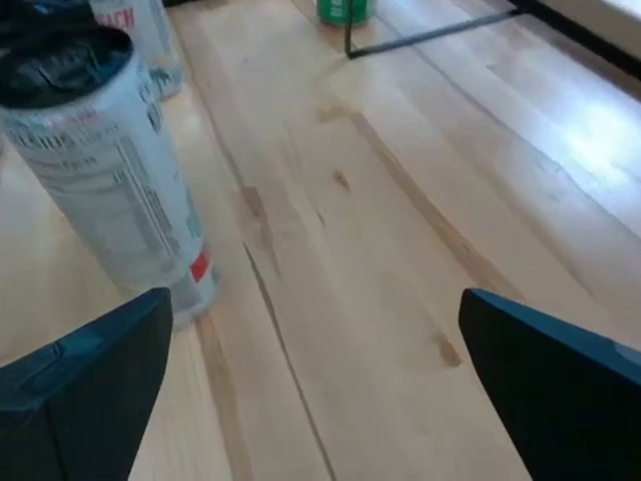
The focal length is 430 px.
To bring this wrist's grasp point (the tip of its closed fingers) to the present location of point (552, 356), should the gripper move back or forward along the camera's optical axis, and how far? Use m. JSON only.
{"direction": "back", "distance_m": 0.030}

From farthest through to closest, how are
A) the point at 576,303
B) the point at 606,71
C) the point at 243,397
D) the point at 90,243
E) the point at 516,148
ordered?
1. the point at 606,71
2. the point at 516,148
3. the point at 576,303
4. the point at 243,397
5. the point at 90,243

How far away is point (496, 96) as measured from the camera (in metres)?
0.379

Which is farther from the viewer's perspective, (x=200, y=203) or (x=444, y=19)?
(x=444, y=19)

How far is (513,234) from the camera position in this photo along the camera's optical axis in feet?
0.947

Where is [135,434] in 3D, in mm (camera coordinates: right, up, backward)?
(-37, -39, -84)

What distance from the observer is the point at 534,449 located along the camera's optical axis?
85 millimetres

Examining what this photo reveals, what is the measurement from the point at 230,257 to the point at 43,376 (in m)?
0.224

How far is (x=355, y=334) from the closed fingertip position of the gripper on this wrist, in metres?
0.145

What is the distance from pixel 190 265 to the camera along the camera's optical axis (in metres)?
0.220

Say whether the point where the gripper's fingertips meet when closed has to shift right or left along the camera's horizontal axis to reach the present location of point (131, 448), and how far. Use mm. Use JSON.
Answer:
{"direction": "left", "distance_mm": 39}

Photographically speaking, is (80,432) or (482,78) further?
(482,78)

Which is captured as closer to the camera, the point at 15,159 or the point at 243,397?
the point at 243,397

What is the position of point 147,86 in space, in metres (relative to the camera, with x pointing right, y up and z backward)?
(-0.065, 0.058, -0.159)

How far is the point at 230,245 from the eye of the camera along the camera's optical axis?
0.289 m

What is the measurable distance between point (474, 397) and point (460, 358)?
0.021 metres

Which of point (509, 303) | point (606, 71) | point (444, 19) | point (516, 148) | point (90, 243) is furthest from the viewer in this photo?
point (444, 19)

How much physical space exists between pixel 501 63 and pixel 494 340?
0.386 meters

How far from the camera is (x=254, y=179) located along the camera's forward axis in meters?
0.328

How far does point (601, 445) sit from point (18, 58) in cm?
20.0

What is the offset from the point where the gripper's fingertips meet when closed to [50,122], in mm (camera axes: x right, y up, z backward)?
(-92, 58, -28)

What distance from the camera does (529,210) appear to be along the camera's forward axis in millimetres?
301

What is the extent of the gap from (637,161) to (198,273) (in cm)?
31.6

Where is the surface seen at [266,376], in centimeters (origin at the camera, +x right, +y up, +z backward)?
(-3.0, -7.4, -23.5)

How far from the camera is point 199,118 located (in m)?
0.377

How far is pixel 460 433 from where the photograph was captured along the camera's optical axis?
8.52 inches

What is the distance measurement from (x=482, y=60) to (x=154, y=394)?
1.386 ft
